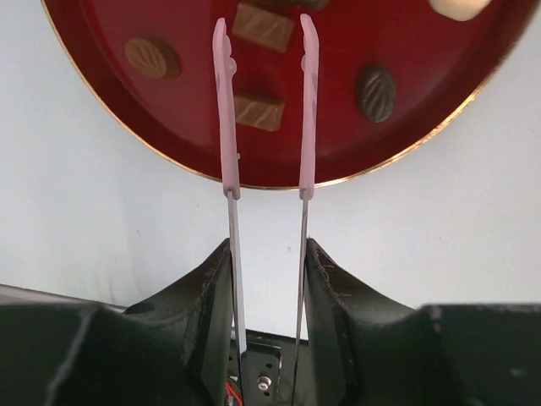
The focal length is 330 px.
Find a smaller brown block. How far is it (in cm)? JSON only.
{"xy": [258, 112], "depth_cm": 22.2}
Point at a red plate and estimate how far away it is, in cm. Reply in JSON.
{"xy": [438, 58], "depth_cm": 20.6}
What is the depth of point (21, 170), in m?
0.293
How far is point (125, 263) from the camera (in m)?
0.315
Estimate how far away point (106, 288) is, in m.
0.332
